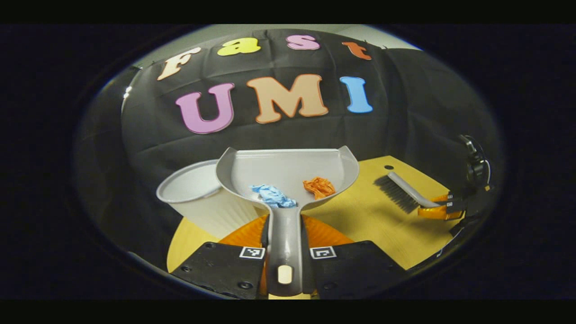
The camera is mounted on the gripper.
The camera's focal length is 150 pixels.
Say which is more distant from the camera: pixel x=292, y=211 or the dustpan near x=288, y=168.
the dustpan near x=288, y=168

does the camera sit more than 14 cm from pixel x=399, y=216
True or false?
true

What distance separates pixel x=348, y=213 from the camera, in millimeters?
386 mm

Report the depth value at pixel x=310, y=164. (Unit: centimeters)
23.4 cm

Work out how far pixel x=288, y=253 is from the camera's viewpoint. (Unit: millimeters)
93 mm

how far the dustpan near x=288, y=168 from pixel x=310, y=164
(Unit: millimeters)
38 mm

